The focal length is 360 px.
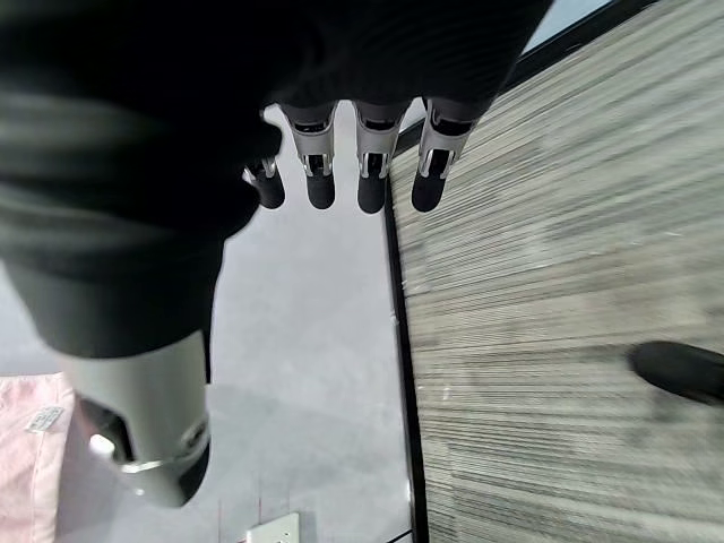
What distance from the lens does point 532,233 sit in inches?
27.49

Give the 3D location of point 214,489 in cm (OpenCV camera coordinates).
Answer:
(-17.8, 27.3, 48.6)

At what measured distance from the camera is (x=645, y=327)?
21.90 inches

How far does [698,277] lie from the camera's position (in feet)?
1.702

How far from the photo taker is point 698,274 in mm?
519

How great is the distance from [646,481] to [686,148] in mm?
512

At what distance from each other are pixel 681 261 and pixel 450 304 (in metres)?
0.386

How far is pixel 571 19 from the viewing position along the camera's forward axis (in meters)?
0.590

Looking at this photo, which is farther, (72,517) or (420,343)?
(420,343)

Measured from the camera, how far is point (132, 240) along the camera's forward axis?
0.051 meters

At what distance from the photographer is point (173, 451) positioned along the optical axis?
0.075m

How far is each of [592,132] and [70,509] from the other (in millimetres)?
941

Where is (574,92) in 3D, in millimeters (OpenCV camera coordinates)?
(434, -373, 676)

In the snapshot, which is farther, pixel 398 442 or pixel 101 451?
pixel 398 442

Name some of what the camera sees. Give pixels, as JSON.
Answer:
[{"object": "towel", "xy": [28, 498]}]

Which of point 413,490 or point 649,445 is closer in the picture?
point 649,445

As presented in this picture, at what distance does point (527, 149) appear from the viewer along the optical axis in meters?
0.725

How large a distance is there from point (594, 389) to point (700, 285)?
0.216 m
